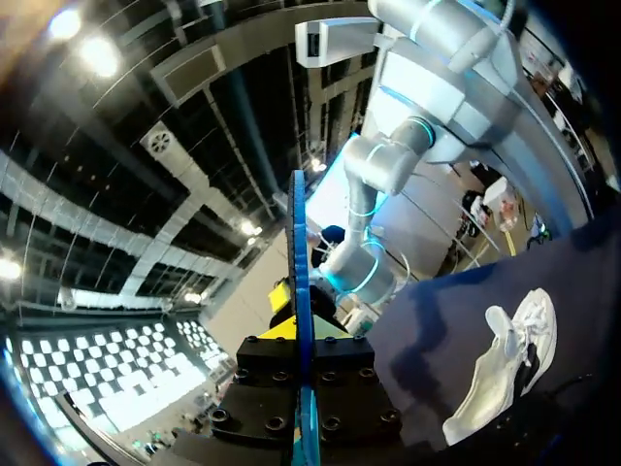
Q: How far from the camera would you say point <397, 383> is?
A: The camera sees point <397, 383> at a depth of 43.5 cm.
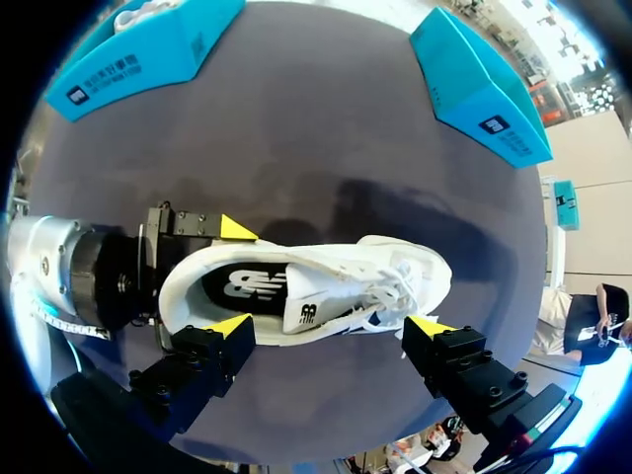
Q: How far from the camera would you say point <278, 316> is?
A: The camera sees point <278, 316> at a depth of 18.1 cm.
